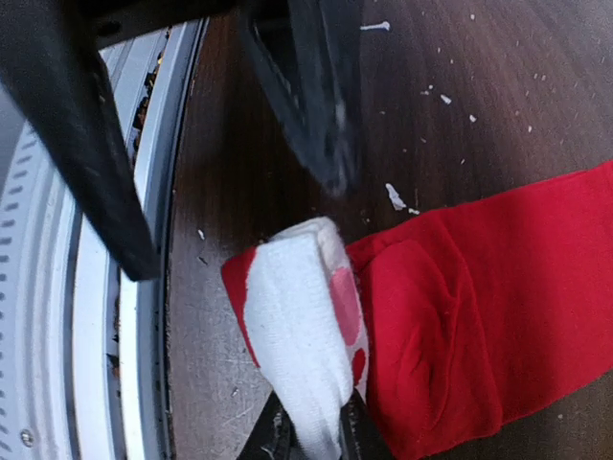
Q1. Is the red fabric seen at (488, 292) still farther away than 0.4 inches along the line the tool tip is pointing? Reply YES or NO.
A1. YES

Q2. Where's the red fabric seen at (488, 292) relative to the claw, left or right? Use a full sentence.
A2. For alignment with the red fabric seen at (488, 292), the direction of travel is right.

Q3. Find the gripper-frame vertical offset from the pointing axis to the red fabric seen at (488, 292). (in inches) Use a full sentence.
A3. Viewed through the wrist-mounted camera, the red fabric seen at (488, 292) is displaced vertically from the gripper's boresight by 0.9 inches up.

